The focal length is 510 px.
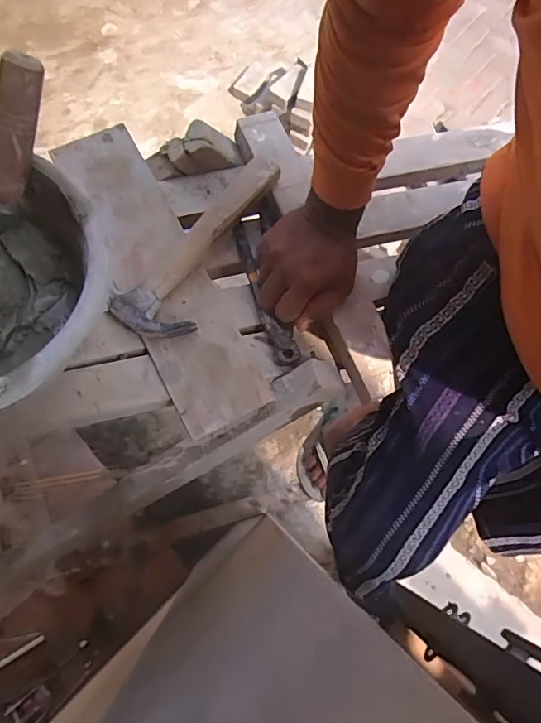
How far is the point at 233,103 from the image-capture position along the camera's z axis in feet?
8.381

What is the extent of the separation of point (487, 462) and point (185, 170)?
0.486m

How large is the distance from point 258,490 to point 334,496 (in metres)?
1.374

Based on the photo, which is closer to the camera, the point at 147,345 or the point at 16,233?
the point at 16,233

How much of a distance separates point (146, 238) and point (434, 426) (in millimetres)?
383

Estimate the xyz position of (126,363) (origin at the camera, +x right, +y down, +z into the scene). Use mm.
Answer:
(-159, -1, 557)

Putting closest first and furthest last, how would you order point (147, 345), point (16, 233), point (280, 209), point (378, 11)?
1. point (378, 11)
2. point (16, 233)
3. point (147, 345)
4. point (280, 209)

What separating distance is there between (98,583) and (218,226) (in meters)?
1.670

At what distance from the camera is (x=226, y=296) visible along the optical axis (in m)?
0.603

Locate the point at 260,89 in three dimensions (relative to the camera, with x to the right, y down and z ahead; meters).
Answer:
(-0.053, -1.411, 2.542)

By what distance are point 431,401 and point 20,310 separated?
1.393ft

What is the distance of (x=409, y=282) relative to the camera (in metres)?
0.560

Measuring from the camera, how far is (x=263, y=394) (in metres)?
0.557

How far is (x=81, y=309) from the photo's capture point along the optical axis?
40.5 cm

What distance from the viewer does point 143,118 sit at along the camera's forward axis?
2467 mm

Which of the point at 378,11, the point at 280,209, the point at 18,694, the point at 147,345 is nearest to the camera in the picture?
the point at 378,11

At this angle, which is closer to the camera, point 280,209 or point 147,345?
point 147,345

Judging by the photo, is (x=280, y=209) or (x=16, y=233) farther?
(x=280, y=209)

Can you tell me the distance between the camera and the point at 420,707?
0.463ft

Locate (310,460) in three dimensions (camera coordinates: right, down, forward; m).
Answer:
(0.087, 0.212, 1.156)

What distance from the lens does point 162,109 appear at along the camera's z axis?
2.488m

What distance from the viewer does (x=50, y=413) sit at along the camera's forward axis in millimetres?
522

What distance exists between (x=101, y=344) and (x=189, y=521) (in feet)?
2.098
